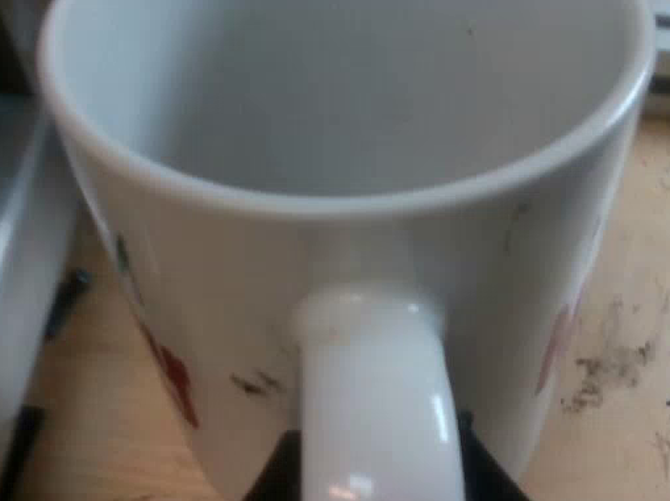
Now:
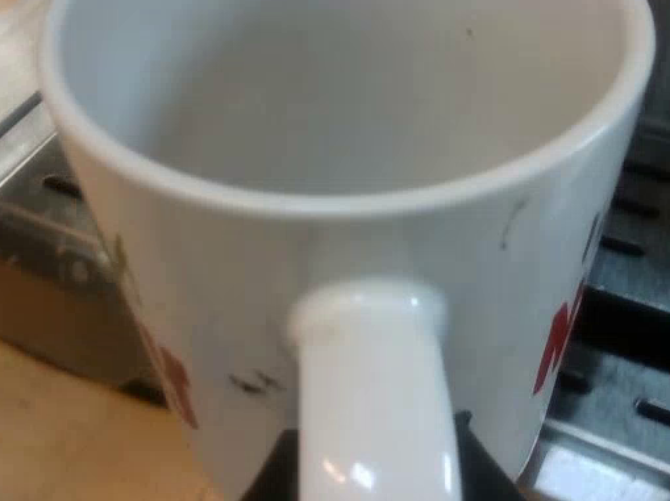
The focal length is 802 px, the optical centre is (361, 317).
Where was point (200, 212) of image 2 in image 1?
moved
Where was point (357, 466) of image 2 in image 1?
moved
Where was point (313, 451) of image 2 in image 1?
moved
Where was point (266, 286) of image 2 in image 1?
moved
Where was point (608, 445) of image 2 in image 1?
out of view
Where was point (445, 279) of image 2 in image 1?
moved
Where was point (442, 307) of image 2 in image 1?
moved
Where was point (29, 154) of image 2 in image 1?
out of view
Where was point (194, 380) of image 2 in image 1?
moved
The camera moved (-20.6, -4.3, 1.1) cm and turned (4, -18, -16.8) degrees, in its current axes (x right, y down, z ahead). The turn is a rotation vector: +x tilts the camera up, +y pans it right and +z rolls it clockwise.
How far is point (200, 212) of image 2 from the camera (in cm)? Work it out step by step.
Same point in image 1: it moved, so can't triangulate
Depth by eye ≈ 9.5 cm
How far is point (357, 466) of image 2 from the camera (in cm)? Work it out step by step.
Same point in image 1: it moved, so can't triangulate
Depth by eye ≈ 8.5 cm
